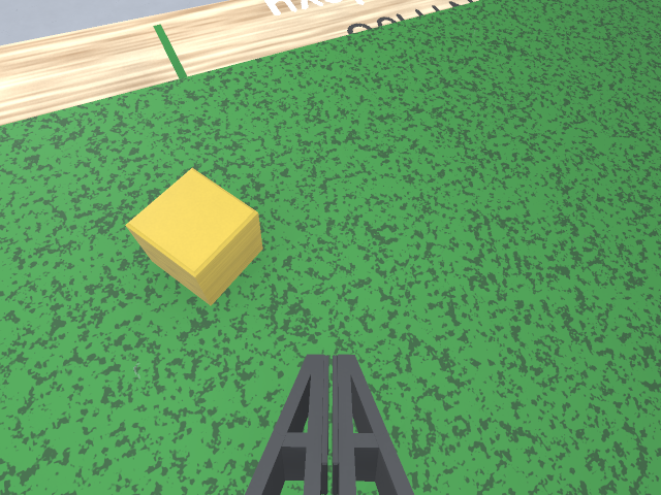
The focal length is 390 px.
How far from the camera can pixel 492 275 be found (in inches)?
6.27

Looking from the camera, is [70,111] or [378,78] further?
[378,78]

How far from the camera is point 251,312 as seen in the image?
0.142m

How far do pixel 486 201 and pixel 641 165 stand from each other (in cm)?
9.2

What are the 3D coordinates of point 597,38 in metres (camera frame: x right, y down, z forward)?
(0.168, -0.132, 0.244)

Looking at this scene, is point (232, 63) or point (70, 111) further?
point (232, 63)

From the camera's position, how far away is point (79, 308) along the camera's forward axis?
0.449ft

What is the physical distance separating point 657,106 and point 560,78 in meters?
0.056

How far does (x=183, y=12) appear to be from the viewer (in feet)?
0.716

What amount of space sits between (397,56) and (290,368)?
7.01 inches

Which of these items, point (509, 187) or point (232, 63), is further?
point (232, 63)

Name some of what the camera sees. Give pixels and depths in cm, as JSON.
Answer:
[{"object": "cube", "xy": [198, 234], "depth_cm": 12.2}]

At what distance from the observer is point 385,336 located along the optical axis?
0.470ft

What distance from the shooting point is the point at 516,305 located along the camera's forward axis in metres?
0.154

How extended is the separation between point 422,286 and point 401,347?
0.027 metres

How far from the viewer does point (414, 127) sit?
193mm

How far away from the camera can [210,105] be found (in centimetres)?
18.6

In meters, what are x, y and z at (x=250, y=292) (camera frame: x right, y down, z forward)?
(-0.030, 0.017, 0.146)
